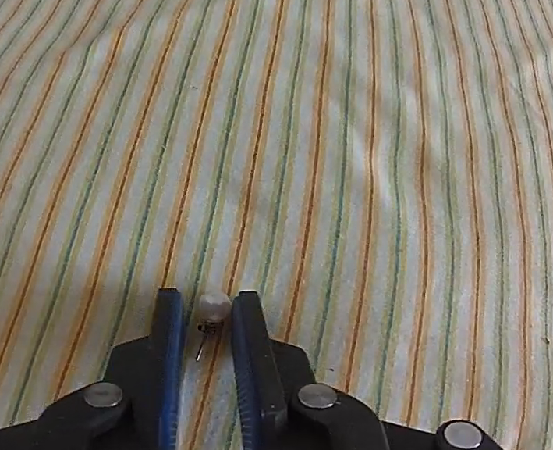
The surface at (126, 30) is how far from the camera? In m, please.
I'd say 0.162 metres.

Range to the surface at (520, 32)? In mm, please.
Its depth is about 186 millimetres.

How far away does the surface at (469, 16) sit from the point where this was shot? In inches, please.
It's 7.3 inches away.

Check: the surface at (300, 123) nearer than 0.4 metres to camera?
yep

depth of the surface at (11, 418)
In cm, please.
It's about 10.6 centimetres away.

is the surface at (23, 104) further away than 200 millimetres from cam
nope

